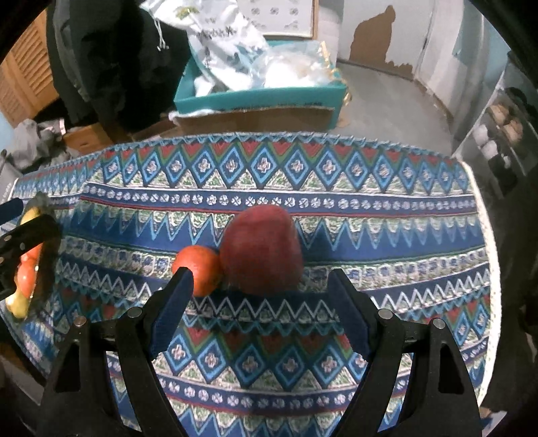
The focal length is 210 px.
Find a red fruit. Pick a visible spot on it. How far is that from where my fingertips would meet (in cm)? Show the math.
Where the fingertips would meet: at (262, 274), depth ≈ 12.9 cm
Red fruit: at (260, 248), depth ≈ 13.5 cm
Ahead = object depth - fingertip depth = 13.5 - 12.9 = 0.6 cm
Right of the fingertips ≈ -0.1 cm
Down from the fingertips ≈ -1.6 cm
Distance = √(ahead² + right² + down²) = √(0.6² + (-0.1)² + (-1.6)²) = 1.7 cm
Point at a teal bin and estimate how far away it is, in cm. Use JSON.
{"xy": [328, 96], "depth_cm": 34.4}
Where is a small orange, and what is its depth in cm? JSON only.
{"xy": [200, 260], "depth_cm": 16.0}
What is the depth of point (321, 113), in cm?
38.3
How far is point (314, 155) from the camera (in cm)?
22.1
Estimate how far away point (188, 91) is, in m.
0.389
